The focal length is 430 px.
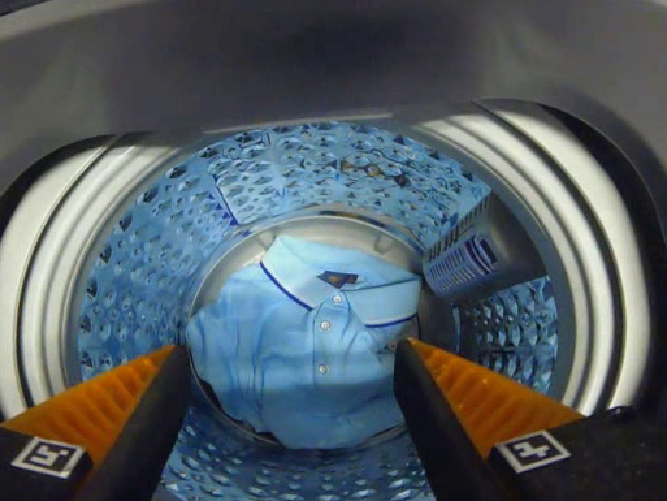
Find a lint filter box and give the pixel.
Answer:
[480,260]

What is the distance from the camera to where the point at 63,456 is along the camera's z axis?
0.220 ft

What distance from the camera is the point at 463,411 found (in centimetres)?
11.1

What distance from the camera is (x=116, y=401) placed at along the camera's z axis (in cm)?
11.0

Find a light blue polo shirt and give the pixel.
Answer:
(297, 344)

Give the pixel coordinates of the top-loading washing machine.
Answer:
(284, 50)

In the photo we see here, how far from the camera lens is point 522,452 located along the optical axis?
7.6 centimetres

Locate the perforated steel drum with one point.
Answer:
(181, 221)
